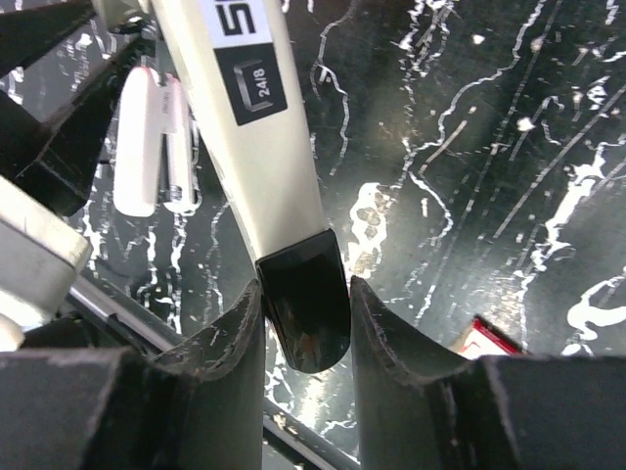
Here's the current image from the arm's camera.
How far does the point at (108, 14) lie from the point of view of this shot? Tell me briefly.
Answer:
I'd estimate 16.7 centimetres.
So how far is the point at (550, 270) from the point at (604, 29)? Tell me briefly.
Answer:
Estimated: 11.2 centimetres.
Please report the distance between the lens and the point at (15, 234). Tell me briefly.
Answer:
The camera is 8.8 centimetres from the point at (15, 234).
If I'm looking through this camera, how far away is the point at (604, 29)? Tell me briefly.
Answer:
About 16.5 centimetres.
